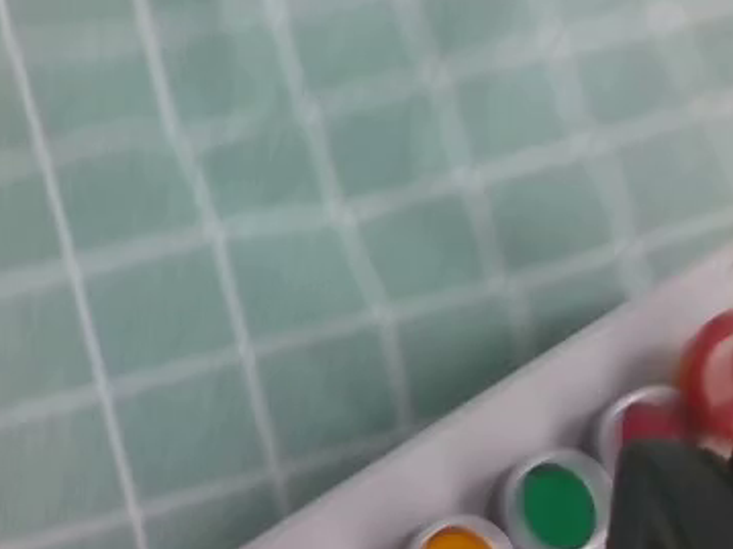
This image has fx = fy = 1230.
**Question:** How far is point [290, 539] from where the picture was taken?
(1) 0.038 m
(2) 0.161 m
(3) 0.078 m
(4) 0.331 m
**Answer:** (4)

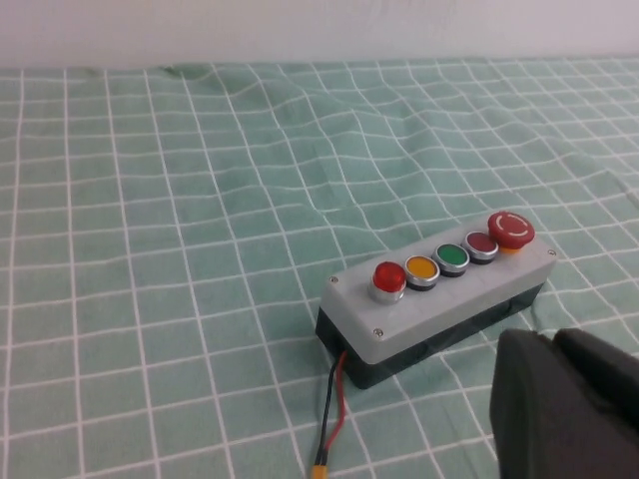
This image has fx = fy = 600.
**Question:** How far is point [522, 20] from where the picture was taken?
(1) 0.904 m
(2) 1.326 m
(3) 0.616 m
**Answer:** (1)

